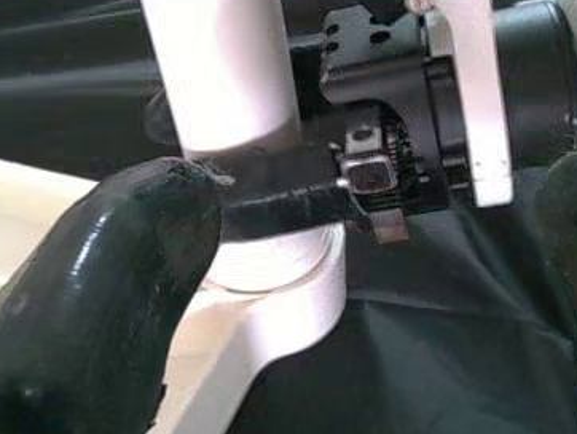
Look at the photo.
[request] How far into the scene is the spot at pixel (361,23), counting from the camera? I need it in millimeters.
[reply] 175 millimeters
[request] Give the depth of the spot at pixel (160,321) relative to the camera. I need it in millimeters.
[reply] 79 millimeters
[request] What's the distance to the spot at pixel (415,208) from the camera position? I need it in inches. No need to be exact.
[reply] 7 inches
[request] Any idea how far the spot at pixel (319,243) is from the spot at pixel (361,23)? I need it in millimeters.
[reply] 79 millimeters
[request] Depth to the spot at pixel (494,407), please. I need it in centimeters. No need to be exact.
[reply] 23 centimeters
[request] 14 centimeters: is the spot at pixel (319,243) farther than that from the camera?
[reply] yes
